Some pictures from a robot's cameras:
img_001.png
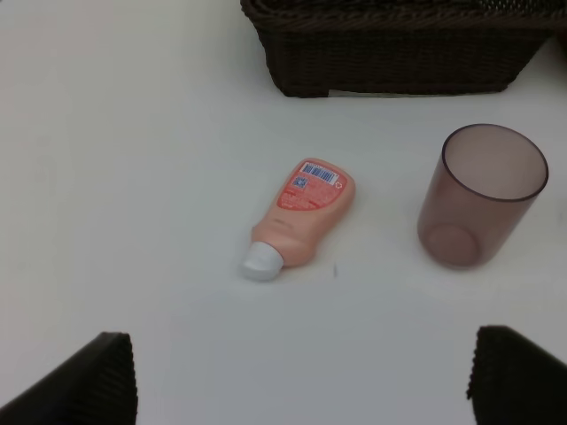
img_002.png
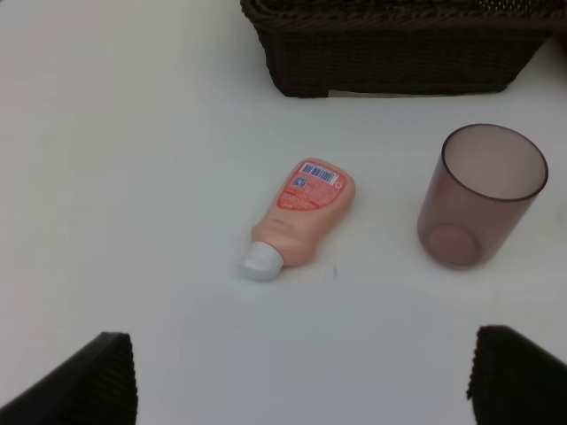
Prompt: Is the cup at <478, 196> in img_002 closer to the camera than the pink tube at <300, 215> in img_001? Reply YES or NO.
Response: YES

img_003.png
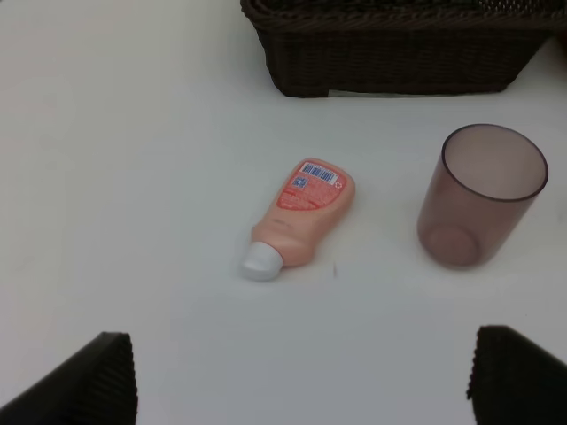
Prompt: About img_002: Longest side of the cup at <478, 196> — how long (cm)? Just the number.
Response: 11.1

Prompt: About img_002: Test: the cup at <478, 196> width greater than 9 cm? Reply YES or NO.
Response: NO

